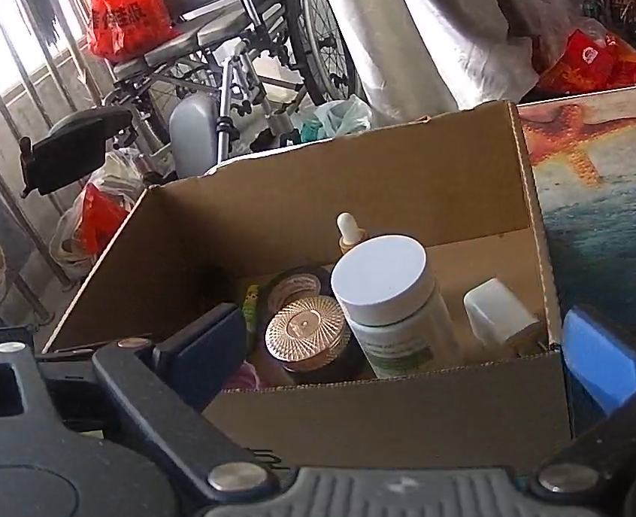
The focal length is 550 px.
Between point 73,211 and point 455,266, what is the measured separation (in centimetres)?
146.2

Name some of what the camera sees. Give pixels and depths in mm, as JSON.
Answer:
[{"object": "box", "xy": [395, 406], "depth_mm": 243}]

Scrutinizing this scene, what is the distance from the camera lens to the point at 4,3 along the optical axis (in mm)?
1526

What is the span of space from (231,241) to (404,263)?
0.797 ft

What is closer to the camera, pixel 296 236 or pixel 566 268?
pixel 566 268

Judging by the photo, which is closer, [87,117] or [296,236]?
[296,236]

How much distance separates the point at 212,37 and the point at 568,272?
119.9 cm

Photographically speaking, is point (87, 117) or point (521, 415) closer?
point (521, 415)

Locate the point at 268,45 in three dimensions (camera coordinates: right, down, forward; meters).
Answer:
(-0.141, -0.548, 1.397)

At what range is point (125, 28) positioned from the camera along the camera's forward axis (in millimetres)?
1355

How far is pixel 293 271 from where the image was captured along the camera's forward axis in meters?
0.47

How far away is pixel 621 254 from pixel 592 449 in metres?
0.36

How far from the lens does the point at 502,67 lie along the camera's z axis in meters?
1.29

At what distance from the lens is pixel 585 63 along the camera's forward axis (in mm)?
1306

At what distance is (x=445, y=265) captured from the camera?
1.418 feet

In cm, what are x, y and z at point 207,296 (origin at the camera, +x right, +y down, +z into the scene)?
(-10.2, 3.7, 51.4)

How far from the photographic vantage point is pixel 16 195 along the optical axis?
155.2 cm

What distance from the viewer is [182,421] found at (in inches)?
2.92
